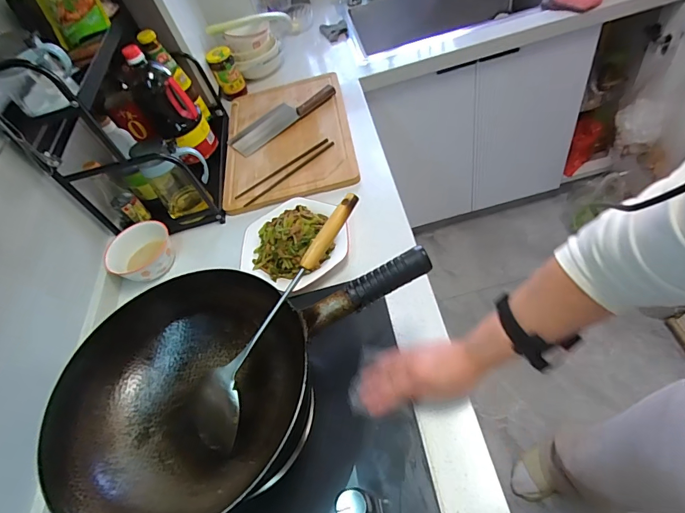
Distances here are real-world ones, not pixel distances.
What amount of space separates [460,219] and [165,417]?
4.371 ft

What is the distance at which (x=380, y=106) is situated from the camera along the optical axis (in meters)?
1.150

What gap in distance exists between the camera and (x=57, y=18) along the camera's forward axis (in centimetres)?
78.8

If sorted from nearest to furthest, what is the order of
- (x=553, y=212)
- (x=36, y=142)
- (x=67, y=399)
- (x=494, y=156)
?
(x=67, y=399) < (x=36, y=142) < (x=494, y=156) < (x=553, y=212)

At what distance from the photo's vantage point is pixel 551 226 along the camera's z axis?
1610 mm

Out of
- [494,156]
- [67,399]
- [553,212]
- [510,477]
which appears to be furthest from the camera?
[553,212]

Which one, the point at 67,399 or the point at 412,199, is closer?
the point at 67,399

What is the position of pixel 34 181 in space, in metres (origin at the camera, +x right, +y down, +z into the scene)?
(-0.507, -0.127, 0.700)

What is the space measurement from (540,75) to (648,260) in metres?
1.063

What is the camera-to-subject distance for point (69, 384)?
0.536m

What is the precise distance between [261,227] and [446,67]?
27.57 inches

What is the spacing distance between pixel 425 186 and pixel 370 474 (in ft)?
3.699

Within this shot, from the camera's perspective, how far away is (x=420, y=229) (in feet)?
5.368

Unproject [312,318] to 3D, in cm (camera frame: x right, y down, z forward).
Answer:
(-3.3, 7.1, 48.0)

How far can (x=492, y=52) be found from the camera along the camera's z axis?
3.482 ft

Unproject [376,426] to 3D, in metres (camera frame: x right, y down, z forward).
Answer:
(0.048, 0.226, 0.546)

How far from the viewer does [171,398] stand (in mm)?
575

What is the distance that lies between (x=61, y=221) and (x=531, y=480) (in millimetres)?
1265

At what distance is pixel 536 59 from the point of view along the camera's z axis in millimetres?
1096

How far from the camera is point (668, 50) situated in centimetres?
110.9

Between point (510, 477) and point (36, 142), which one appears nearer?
point (36, 142)

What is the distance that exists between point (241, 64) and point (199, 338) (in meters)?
0.803

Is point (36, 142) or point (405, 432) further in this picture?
point (36, 142)
